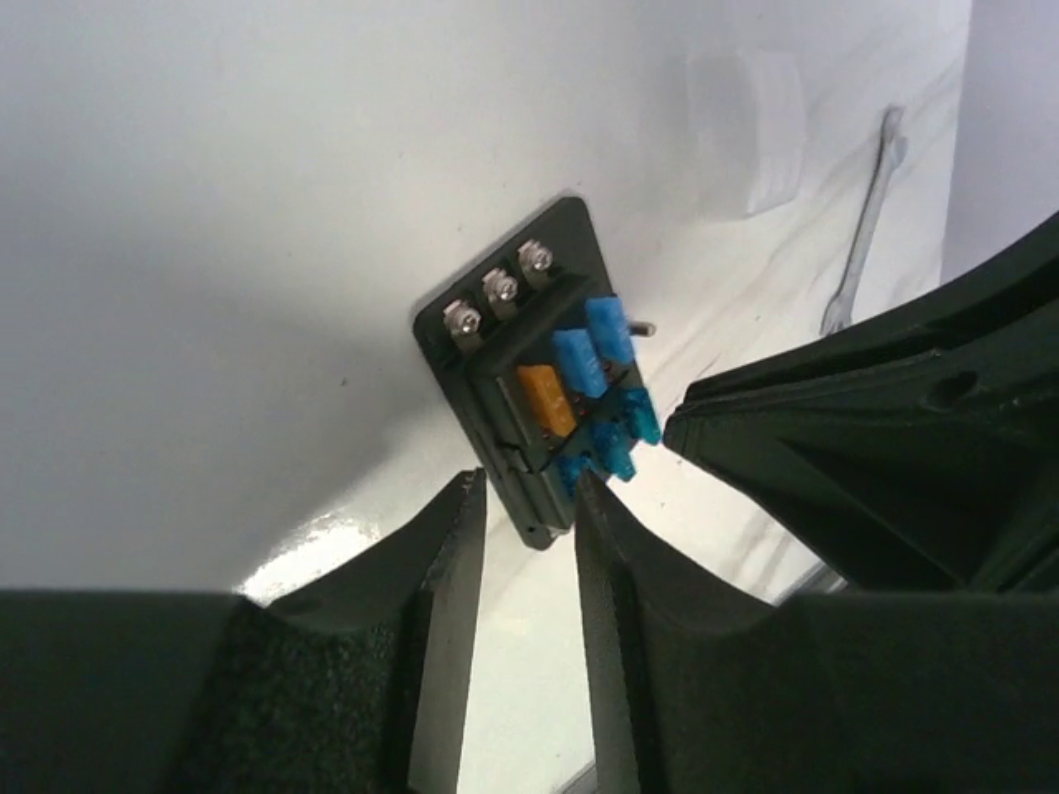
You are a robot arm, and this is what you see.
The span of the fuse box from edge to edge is 5.1 cm.
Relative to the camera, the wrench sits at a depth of 39.9 cm.
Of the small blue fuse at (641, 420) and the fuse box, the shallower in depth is the fuse box.
